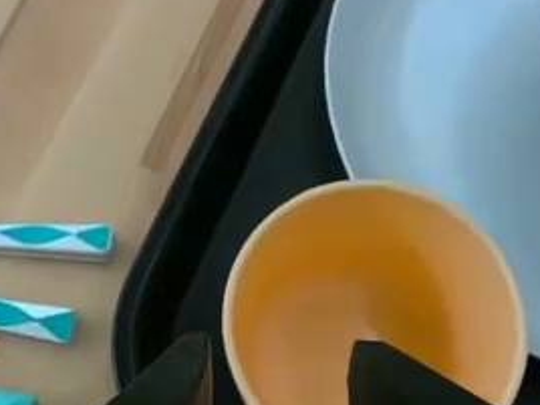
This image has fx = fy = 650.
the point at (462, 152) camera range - 30 cm.
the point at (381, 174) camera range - 30 cm.
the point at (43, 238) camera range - 28 cm.
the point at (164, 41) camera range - 32 cm.
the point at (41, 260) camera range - 28 cm.
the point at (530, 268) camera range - 28 cm.
